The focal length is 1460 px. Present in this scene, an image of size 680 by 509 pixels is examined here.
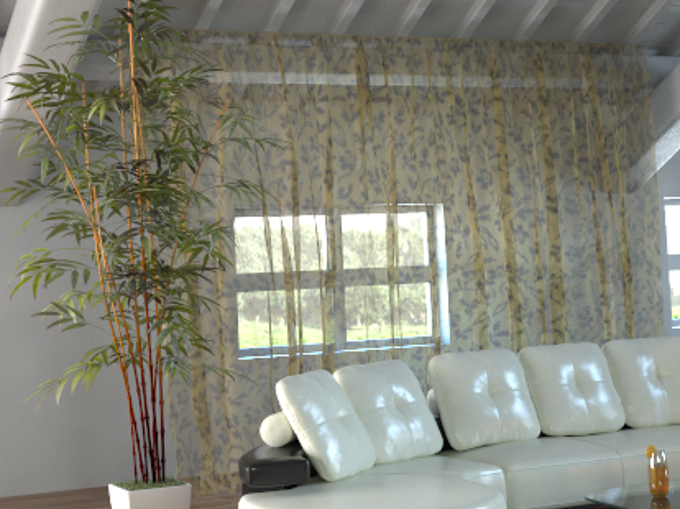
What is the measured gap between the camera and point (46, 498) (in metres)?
8.30

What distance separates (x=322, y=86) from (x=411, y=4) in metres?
5.12

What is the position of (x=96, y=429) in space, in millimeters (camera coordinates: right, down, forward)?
(-1424, 1014, 8653)

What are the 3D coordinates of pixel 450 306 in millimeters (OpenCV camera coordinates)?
(1030, 473, 13594)

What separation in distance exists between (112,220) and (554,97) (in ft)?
22.2

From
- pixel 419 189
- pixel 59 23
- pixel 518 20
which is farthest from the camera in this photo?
pixel 419 189

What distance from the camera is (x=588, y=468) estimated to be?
6212 mm

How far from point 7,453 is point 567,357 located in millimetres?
3419

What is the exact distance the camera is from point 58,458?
8558mm

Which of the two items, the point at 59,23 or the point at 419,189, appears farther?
the point at 419,189

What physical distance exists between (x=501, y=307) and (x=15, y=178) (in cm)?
660

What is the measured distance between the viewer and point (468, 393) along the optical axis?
21.4ft

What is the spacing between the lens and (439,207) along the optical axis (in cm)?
1334

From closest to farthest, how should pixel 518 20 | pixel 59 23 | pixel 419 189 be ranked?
pixel 59 23
pixel 518 20
pixel 419 189

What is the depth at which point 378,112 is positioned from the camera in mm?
13889

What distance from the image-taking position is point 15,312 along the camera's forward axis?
8471mm

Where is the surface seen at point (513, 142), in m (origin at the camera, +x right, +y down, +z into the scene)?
(1.69, -1.10, 14.17)

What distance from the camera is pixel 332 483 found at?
5.67m

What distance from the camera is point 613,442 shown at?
6472mm

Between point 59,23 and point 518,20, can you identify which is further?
point 518,20

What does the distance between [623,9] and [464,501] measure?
489 cm

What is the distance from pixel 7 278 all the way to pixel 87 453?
3.70ft
